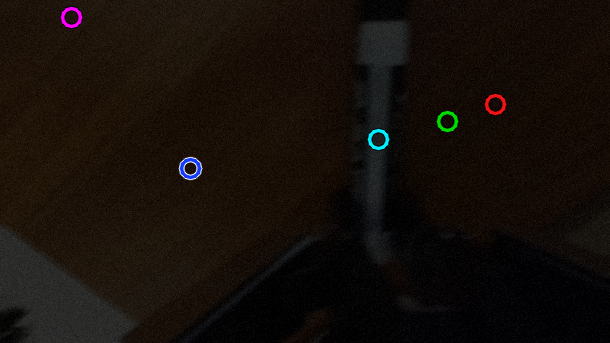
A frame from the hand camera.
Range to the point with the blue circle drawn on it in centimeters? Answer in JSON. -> {"result_cm": 16.5}
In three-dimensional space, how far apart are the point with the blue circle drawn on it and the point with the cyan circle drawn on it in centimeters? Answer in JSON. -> {"result_cm": 7.7}
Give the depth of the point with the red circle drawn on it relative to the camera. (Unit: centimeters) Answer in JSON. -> {"result_cm": 14.9}
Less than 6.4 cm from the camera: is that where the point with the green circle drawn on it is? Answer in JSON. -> {"result": false}
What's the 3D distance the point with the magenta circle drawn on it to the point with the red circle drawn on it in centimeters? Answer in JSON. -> {"result_cm": 15.7}
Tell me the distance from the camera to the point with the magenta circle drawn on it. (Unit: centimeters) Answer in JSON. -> {"result_cm": 14.5}
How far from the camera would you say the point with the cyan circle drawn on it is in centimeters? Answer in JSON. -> {"result_cm": 14.0}
